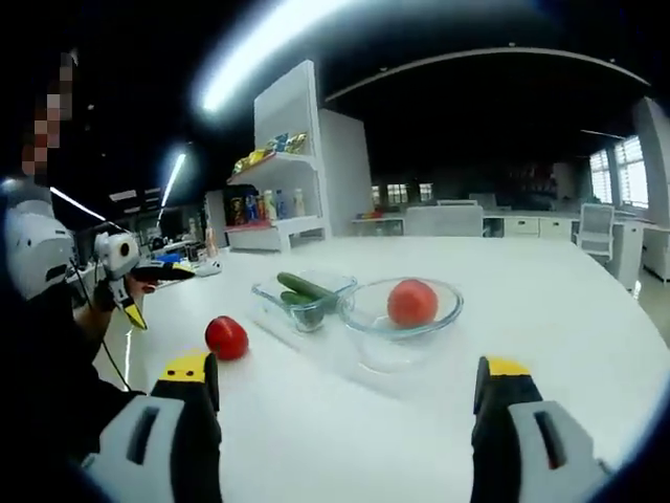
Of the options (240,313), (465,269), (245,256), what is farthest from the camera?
(245,256)

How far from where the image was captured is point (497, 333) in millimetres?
250

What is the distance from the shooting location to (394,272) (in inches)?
23.44

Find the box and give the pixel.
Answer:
(304, 299)

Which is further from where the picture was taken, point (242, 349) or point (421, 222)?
point (421, 222)

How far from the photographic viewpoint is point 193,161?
405.0 centimetres

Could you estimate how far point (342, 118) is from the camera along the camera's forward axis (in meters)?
3.22

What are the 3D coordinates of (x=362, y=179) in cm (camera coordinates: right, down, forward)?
(28.2, -126.7, 368.9)

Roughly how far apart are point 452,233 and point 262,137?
62.29 inches

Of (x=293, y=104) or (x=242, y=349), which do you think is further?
(x=293, y=104)

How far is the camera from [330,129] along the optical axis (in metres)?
3.00

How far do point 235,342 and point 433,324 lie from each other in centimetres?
25.8

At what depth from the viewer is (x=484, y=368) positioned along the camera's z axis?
78 mm

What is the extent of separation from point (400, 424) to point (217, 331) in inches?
10.21

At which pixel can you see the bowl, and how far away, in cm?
[409, 312], 28.3 cm

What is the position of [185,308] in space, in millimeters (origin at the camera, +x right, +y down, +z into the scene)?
(-432, 150, 464)

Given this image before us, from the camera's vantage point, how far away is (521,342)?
0.21 metres

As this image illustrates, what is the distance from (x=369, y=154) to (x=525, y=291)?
4.04 meters

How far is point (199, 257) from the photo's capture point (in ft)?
3.72
